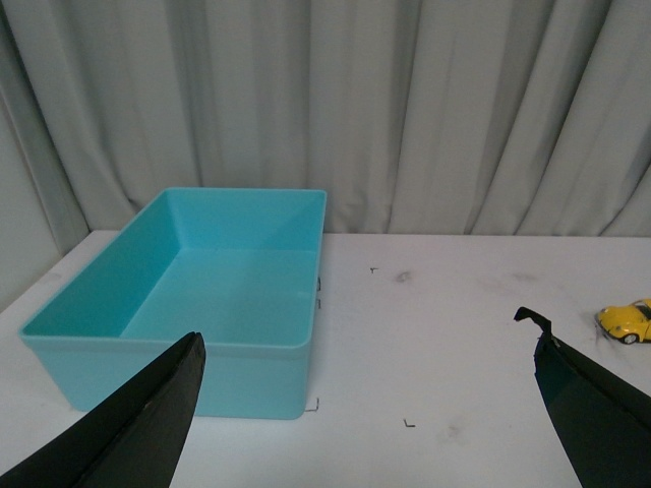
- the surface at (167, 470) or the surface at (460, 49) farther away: the surface at (460, 49)
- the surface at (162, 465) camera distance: 3.2 inches
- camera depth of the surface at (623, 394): 3.0 inches
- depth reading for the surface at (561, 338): 18.8 inches
